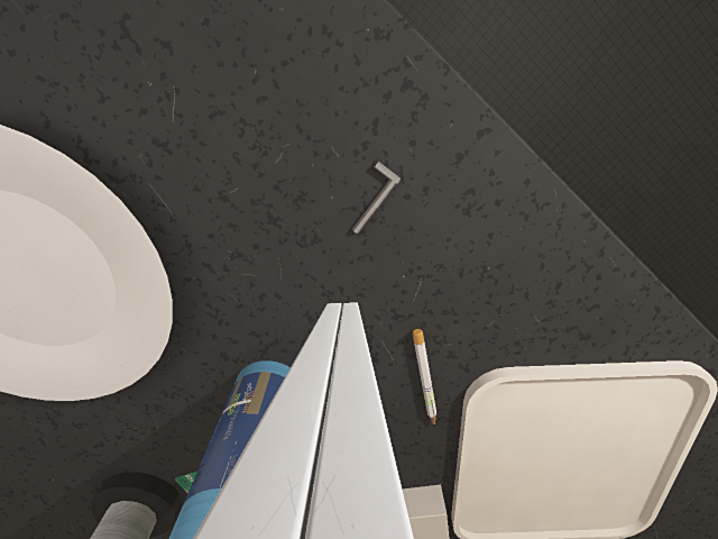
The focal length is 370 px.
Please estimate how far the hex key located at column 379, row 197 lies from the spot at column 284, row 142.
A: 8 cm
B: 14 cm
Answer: A: 8 cm
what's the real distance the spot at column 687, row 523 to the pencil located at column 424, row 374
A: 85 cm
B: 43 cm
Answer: B: 43 cm
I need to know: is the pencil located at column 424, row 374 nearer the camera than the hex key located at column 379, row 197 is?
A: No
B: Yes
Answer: A: No
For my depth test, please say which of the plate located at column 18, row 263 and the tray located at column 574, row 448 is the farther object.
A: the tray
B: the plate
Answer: A: the tray
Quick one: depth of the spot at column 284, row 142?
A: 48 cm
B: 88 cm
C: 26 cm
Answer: C: 26 cm
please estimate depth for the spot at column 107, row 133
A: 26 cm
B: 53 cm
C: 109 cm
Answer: A: 26 cm
